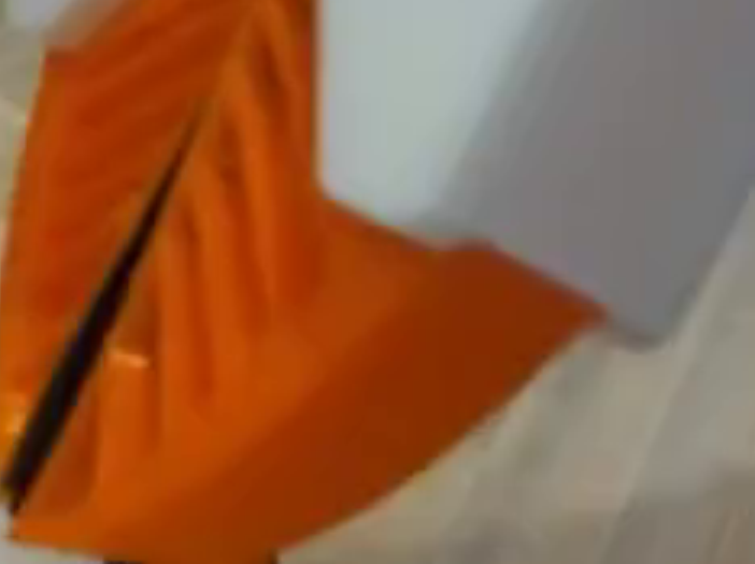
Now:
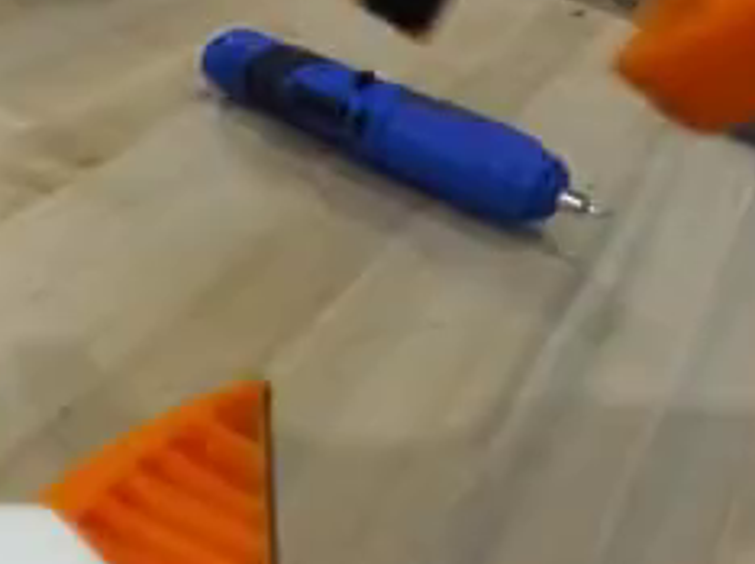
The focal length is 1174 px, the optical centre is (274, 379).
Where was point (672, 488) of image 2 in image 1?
[674, 489]
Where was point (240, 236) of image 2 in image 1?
hidden
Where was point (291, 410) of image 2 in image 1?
hidden
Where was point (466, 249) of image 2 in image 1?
hidden
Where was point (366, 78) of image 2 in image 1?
hidden
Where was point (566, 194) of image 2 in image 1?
hidden
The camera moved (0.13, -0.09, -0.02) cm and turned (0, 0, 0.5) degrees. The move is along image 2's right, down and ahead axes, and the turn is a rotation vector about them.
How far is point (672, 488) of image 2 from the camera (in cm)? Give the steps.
Same point in image 1: (674, 489)
Lens distortion: small
Corrected for the turn = (674, 489) rotated by (0, 0, -0.5) degrees = (675, 486)
Shift in x = 675 - 672 = 3 px, too small to triangulate
Depth: about 46.2 cm
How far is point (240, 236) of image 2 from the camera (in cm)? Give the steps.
Same point in image 1: hidden, so can't triangulate
Depth: about 54.3 cm
